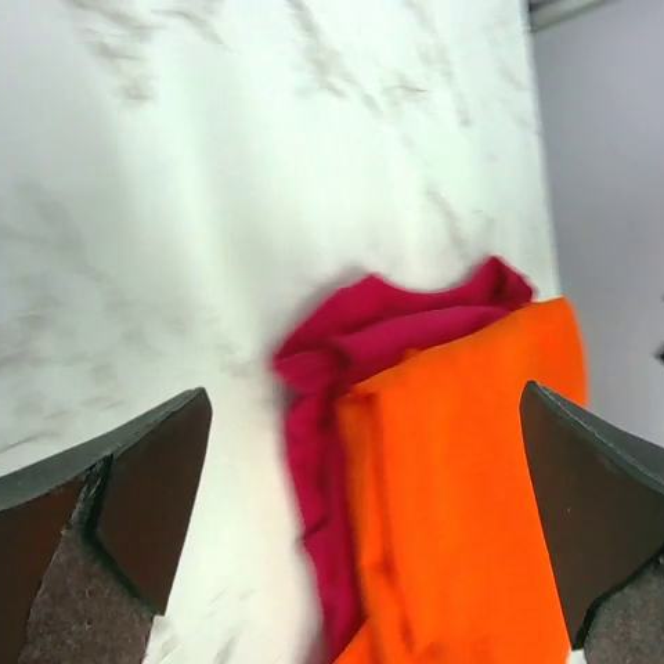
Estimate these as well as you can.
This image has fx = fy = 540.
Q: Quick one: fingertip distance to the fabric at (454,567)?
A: 13.9 cm
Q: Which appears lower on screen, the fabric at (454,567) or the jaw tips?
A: the fabric at (454,567)
